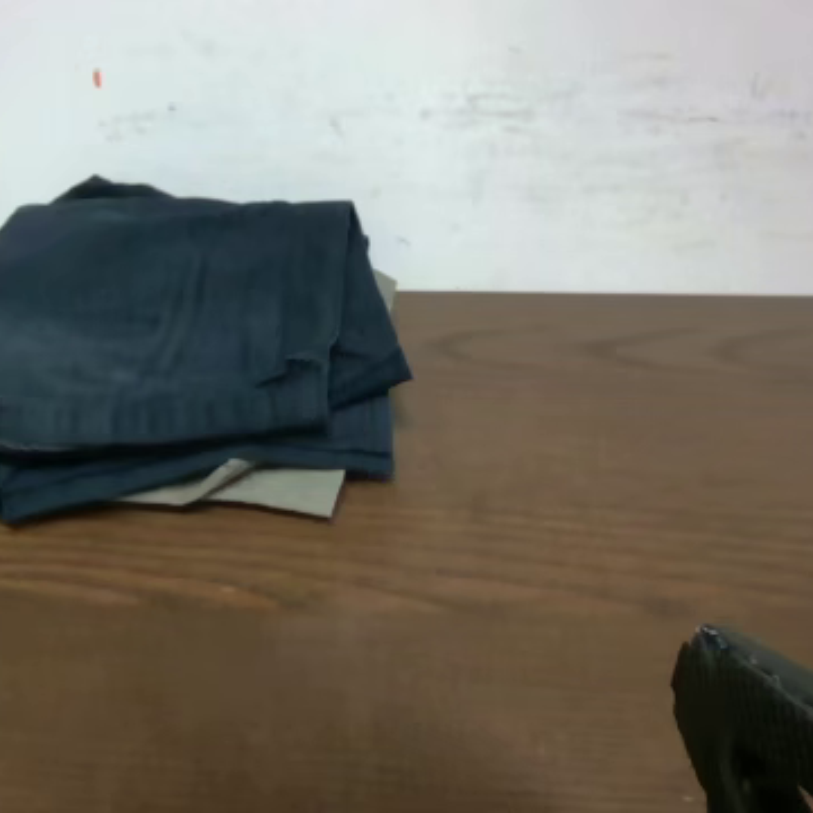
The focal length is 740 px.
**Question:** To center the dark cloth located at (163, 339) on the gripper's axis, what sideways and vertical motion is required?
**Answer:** Shift 3.8 in to the left and 3.0 in down.

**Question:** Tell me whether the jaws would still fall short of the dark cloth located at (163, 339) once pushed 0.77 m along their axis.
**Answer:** No.

